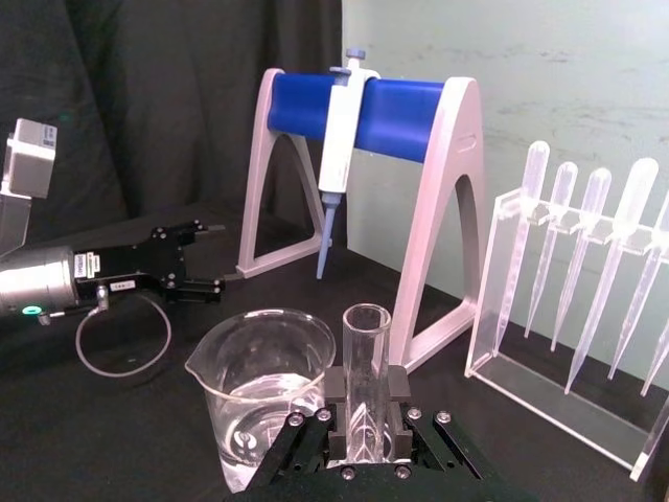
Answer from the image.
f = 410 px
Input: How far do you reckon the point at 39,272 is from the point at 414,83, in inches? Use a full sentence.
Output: The point at 39,272 and the point at 414,83 are 14.6 in apart.
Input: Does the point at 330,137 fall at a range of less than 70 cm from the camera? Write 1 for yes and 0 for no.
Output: 1
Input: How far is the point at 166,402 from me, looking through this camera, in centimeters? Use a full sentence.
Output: The distance from the camera to the point at 166,402 is 39.2 cm.
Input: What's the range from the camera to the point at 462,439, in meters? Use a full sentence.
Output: The point at 462,439 is at a depth of 0.127 m.
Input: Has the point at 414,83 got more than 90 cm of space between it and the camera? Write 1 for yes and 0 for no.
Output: 0
